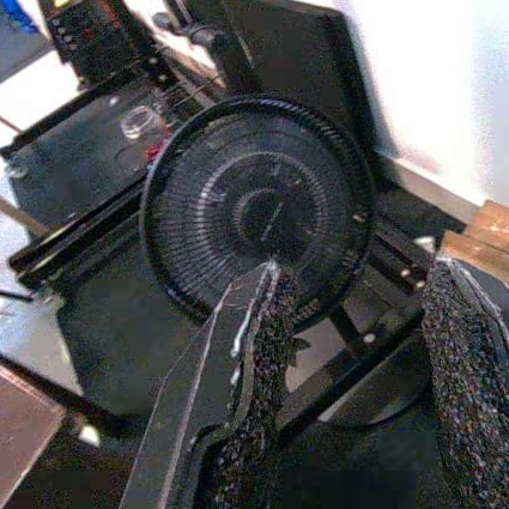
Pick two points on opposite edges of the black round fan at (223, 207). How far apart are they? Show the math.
True size ≈ 32.9 cm
Edges: (142, 199), (371, 222)
Apparent size = sqrt((371 - 142)^2 + (222 - 199)^2) = 230 px
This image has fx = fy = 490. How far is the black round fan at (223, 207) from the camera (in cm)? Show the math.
Depth = focal length * true size / apparent size = 490 * 32.9 / 230 = 70.1 cm
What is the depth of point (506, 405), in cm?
7.3
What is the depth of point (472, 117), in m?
0.862
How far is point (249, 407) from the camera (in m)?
0.074
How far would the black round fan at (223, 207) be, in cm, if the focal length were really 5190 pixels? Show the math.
Depth = focal length * true size / apparent size = 5190 * 32.9 / 230 = 742.4 cm
